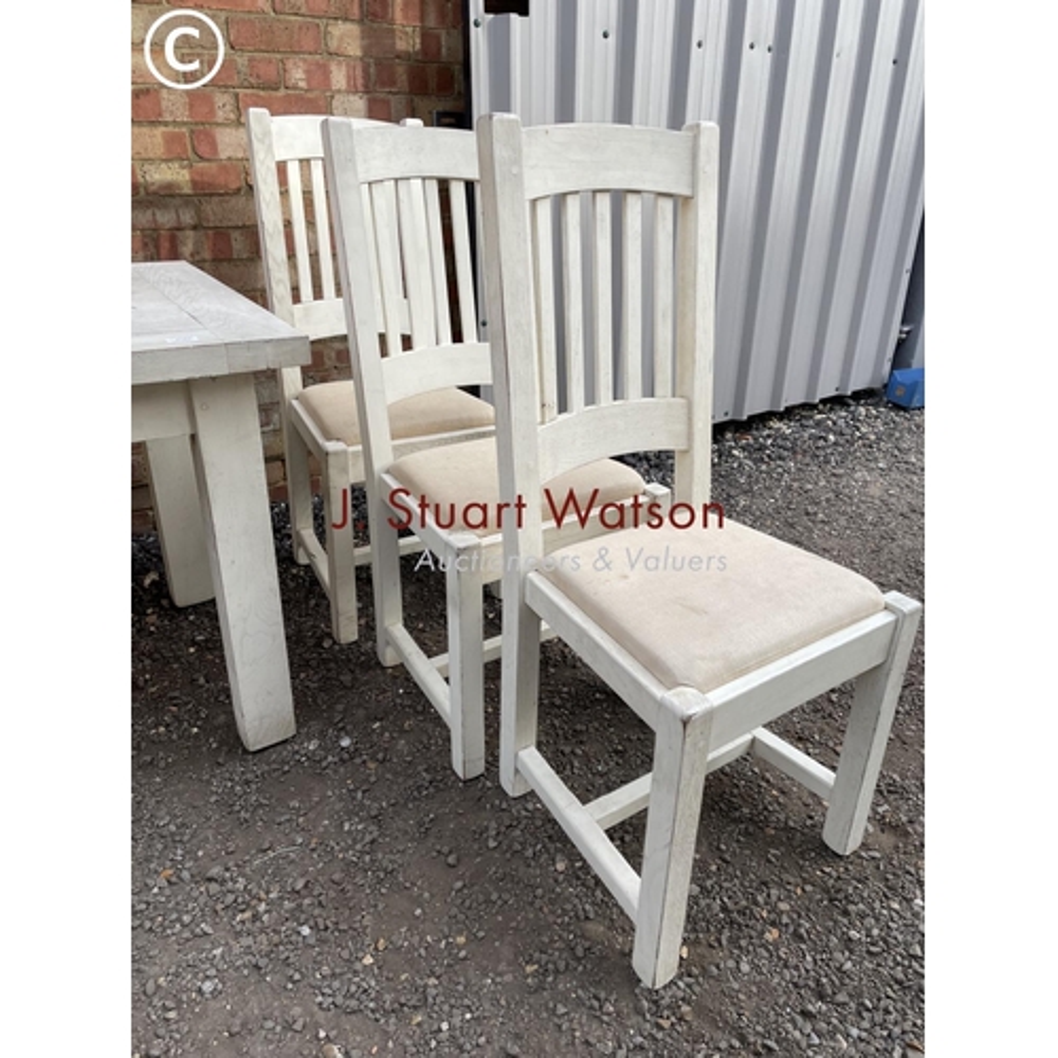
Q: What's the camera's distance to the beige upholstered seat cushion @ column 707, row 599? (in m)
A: About 1.33 m from the camera.
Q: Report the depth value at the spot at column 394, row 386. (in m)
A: Looks like 1.80 m.
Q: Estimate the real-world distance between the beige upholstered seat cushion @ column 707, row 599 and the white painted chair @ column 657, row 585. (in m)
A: Straight line: 0.07 m.
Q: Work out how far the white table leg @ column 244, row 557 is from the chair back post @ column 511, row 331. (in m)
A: They're about 0.58 m apart.
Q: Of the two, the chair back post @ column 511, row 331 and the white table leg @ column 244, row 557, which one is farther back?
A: My answer is the white table leg.
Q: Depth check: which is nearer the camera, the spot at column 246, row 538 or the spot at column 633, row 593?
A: The spot at column 633, row 593, I think.
